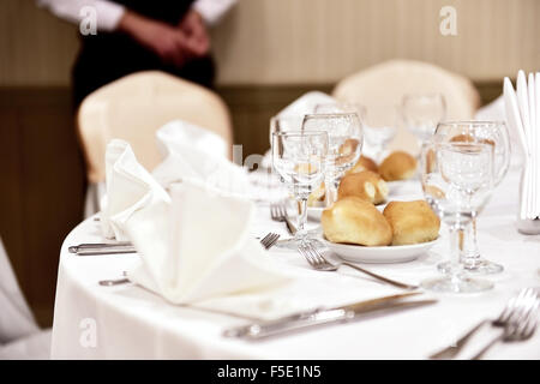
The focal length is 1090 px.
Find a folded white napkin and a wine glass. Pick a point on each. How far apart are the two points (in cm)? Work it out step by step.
Folded white napkin: pixel (199, 247), depth ≈ 109.0 cm
Wine glass: pixel (499, 172), depth ≈ 118.9 cm
Gap across the image ≈ 32.9 cm
Depth gap = 118.9 − 109.0 = 9.9 cm
Straight-line distance = √(gap across the image² + depth gap²) = √(32.9² + 9.9²) = 34.4 cm
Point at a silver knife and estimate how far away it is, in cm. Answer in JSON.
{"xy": [324, 316], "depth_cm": 104.9}
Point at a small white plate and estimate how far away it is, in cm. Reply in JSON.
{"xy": [379, 252], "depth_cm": 124.1}
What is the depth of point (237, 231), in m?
1.08
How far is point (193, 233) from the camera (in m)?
1.09
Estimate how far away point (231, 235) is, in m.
1.08
